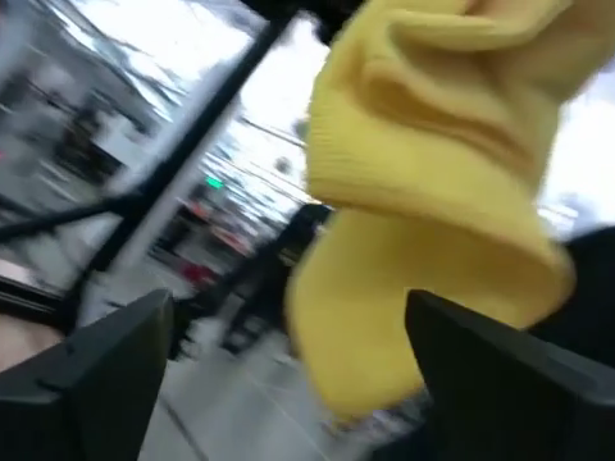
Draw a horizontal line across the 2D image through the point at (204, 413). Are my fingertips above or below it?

above

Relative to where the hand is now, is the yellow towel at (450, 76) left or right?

right

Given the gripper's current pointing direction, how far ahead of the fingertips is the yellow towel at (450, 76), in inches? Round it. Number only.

4

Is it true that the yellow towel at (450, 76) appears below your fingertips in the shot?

no

